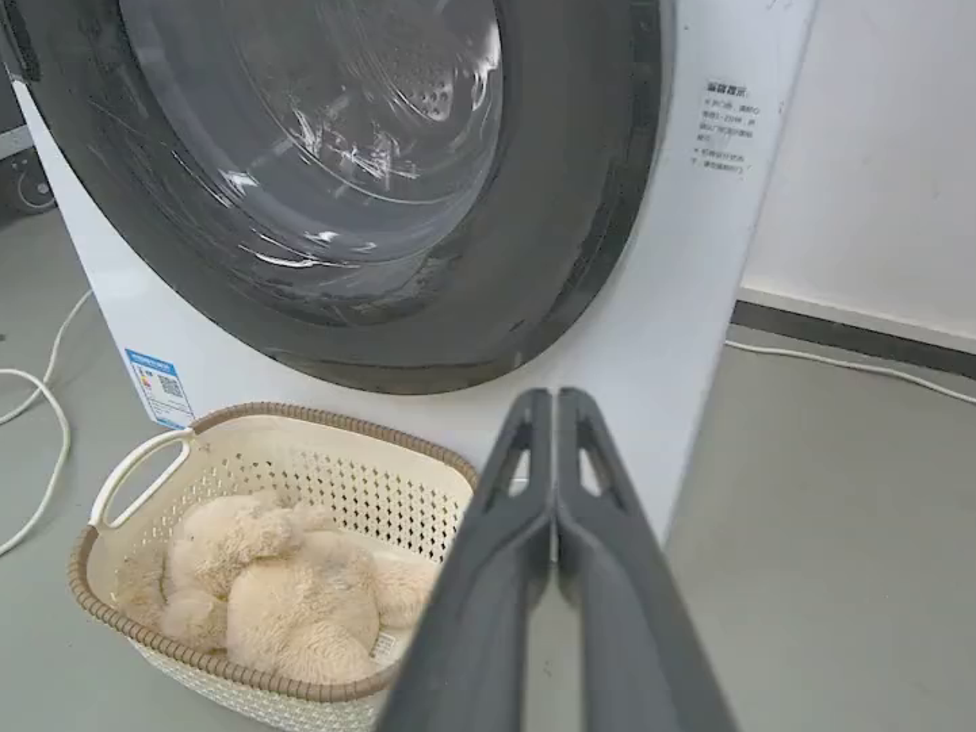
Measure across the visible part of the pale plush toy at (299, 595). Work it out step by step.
Physical size: about 12.1 cm
Opposite edges: (243, 568), (376, 633)
Size in pixels = sqrt((376 - 243)^2 + (633 - 568)^2) = 148 px
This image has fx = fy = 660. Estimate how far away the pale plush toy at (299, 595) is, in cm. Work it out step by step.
Depth = focal length * physical size / size in pixels = 660 * 12.1 / 148 = 54.0 cm
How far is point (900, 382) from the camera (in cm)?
94.2
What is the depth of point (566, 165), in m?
0.363
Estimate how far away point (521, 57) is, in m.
0.346
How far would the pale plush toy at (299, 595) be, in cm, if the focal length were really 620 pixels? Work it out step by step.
Depth = focal length * physical size / size in pixels = 620 * 12.1 / 148 = 50.7 cm
